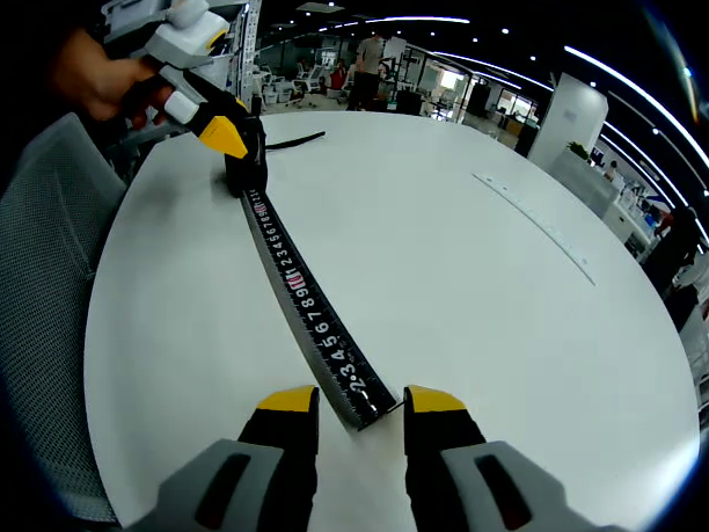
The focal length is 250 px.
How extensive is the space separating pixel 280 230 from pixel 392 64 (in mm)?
5314

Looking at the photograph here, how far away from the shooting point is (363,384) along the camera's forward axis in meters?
0.117

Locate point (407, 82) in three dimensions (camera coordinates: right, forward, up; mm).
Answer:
(1005, 3796, 3643)

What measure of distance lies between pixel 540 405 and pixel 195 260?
302 millimetres

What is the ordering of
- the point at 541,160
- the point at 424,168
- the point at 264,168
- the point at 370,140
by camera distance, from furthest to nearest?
1. the point at 541,160
2. the point at 370,140
3. the point at 424,168
4. the point at 264,168

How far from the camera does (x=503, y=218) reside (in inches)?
12.00

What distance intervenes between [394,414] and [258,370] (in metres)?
0.082

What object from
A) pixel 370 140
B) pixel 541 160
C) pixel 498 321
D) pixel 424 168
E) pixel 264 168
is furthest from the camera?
pixel 541 160

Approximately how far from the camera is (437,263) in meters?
0.213

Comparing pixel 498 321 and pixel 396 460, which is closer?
pixel 396 460

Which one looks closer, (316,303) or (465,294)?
(316,303)

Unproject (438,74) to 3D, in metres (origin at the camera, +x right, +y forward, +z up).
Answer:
(1.766, 3.890, 4.166)

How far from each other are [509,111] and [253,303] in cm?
582.0

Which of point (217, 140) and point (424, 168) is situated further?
point (424, 168)

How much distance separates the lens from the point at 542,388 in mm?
134

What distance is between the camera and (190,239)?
19.2 cm

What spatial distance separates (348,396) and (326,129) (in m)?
0.500

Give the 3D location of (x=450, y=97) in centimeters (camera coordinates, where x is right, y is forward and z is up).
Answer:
(202.8, 411.8, 366.9)

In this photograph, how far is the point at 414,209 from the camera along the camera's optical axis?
0.271 m

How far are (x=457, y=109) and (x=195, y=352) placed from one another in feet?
18.777

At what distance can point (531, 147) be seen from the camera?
3.218m

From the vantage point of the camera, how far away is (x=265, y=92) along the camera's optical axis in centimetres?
333.2

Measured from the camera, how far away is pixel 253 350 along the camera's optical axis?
0.445ft
